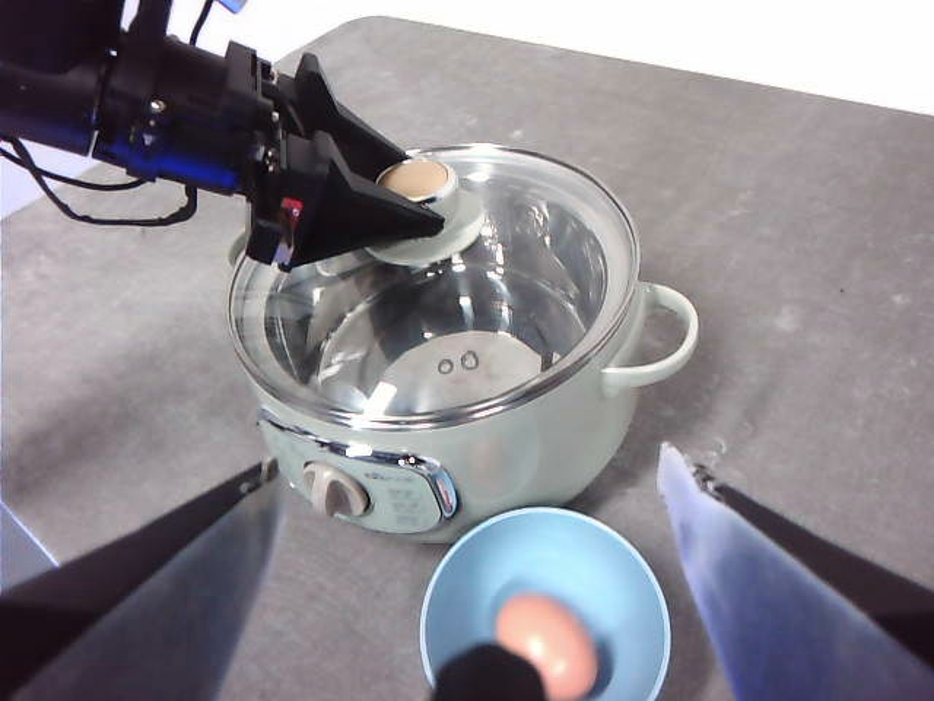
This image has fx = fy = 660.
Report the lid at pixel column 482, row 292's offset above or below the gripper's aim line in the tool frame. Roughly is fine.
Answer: 6 cm down
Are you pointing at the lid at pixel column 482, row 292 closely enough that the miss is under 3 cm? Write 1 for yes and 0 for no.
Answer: 0
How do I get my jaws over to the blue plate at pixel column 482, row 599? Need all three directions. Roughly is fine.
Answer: 0 cm to the right, 19 cm down, 17 cm forward
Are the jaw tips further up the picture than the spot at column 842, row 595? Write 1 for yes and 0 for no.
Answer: 1
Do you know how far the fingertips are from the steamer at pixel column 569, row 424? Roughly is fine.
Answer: roughly 21 cm
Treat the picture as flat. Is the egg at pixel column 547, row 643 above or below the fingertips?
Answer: below
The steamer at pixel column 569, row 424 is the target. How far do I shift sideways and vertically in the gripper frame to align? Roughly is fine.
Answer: 5 cm to the right, 9 cm down
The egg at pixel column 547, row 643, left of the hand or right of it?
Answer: right
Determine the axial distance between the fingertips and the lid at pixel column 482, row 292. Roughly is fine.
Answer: roughly 35 cm
